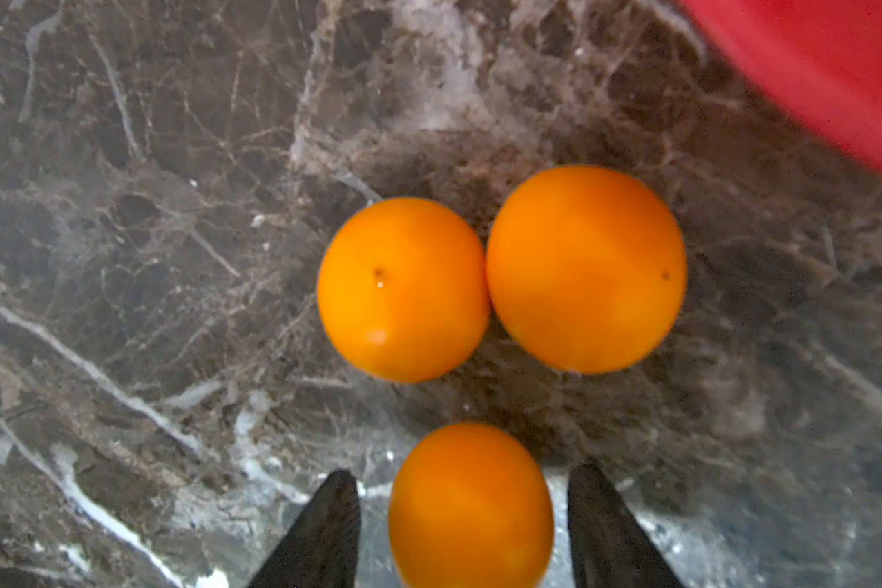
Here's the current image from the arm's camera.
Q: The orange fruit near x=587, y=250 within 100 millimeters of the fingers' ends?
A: Yes.
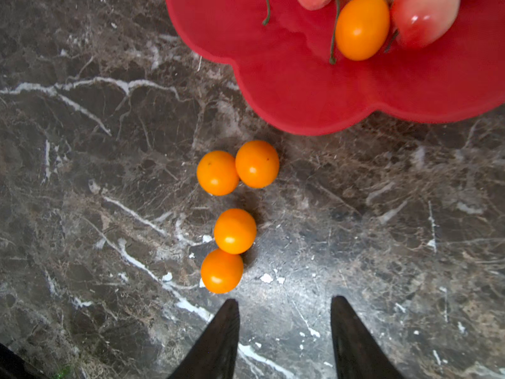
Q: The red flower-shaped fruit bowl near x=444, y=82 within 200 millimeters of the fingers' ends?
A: Yes.
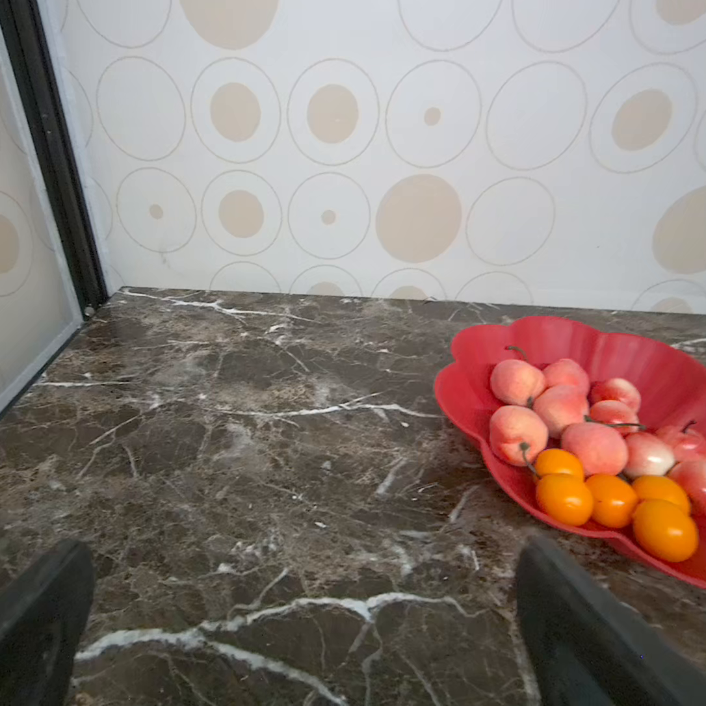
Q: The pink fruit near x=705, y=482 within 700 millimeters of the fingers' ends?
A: Yes.
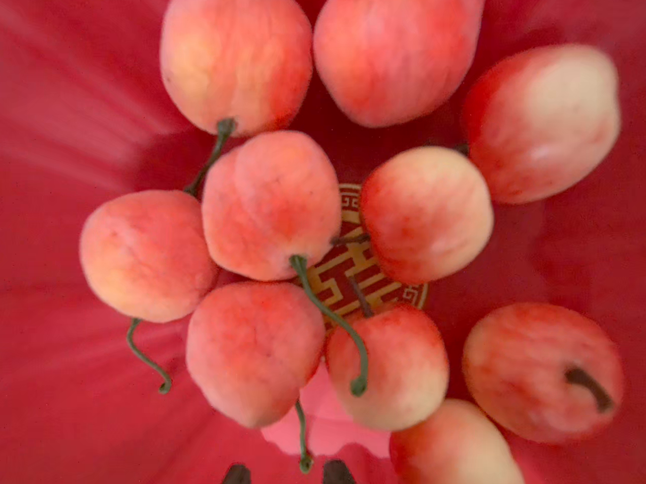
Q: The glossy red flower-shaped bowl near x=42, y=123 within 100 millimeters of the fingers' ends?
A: No.
